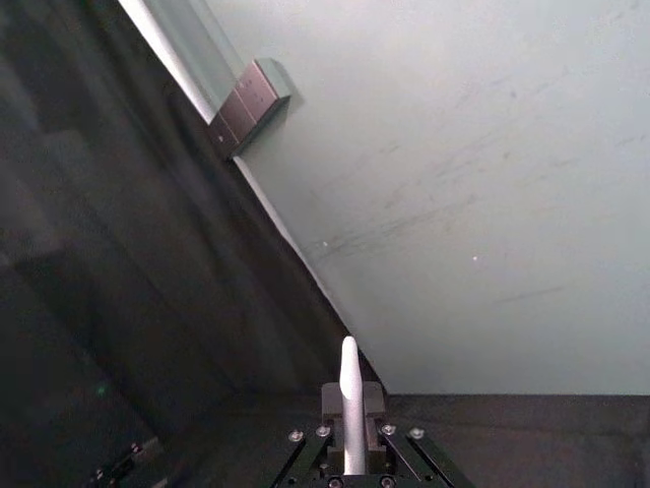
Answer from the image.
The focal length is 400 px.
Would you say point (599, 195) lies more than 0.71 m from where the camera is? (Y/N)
N.

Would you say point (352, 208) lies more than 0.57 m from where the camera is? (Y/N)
Y.

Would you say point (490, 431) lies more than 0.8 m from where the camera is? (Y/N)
N.

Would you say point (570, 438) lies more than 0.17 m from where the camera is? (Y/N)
Y.

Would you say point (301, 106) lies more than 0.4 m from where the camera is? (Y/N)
Y.

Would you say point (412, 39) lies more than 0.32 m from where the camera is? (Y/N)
Y.

